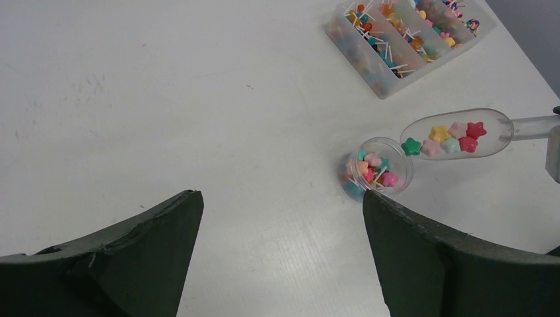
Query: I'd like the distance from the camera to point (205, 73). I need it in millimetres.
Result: Point (205, 73) sits about 455 millimetres away.
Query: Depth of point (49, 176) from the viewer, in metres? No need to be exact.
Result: Around 0.36 metres.
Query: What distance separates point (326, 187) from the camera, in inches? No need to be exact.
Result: Somewhere near 17 inches.
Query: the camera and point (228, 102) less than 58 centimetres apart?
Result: Yes.
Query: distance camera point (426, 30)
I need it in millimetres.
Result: Roughly 515 millimetres from the viewpoint.
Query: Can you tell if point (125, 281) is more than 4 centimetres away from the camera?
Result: Yes.
